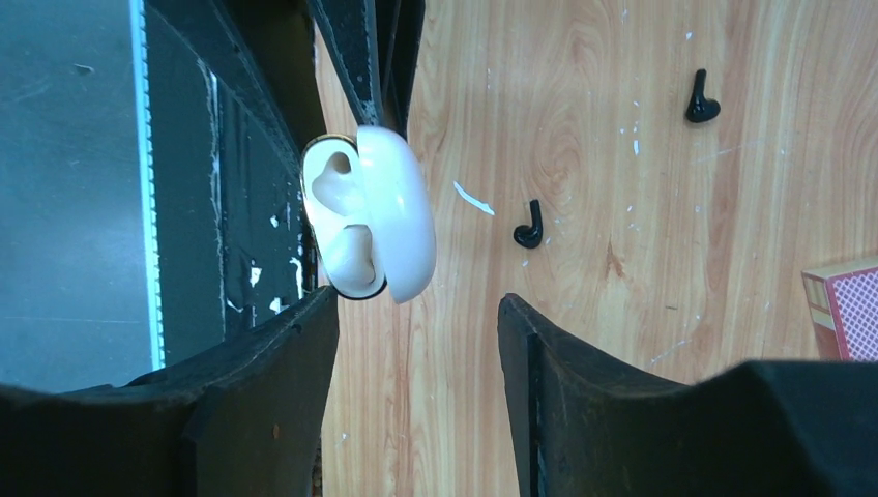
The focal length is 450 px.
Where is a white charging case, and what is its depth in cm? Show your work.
Location: (349, 173)
Edge pixels: (350, 137), (387, 287)
Span in the image = sqrt((387 - 350)**2 + (287 - 137)**2) = 154 px
True span ~ 4.7 cm
Depth = focal length * true span / span in the image = 450 * 4.7 / 154 = 13.7 cm
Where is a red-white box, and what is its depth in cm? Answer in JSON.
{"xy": [843, 284], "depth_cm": 24.8}
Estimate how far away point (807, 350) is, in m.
0.275
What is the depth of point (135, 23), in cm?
31.5
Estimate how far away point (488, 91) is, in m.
0.286
